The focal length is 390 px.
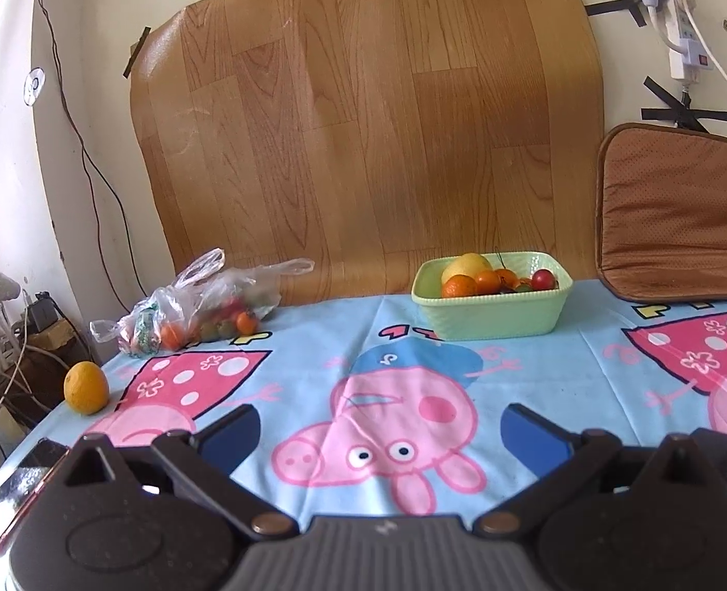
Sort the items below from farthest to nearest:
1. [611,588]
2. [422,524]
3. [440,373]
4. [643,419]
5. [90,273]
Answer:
[90,273] > [440,373] > [643,419] > [422,524] > [611,588]

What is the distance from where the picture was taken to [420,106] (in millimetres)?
486

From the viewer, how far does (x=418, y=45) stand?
45.2cm

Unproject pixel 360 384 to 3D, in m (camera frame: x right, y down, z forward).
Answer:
(-0.003, 0.082, 0.351)

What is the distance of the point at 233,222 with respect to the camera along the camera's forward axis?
0.64 meters

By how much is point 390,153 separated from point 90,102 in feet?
2.12

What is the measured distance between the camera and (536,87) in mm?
431

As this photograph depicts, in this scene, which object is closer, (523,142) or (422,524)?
(422,524)

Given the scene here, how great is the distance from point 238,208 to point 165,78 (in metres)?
0.29

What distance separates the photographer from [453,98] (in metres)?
0.47

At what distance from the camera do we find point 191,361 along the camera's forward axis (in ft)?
1.53

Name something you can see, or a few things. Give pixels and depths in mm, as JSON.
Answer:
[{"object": "lone orange", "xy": [86, 388], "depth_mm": 365}]

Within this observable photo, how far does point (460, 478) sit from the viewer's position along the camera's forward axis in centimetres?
22.7

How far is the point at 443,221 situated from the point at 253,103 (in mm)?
353

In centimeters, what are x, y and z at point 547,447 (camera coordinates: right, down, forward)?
(5.4, 4.4, 9.7)

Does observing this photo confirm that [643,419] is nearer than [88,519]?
No

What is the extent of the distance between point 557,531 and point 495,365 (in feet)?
1.00

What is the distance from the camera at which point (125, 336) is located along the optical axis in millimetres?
508
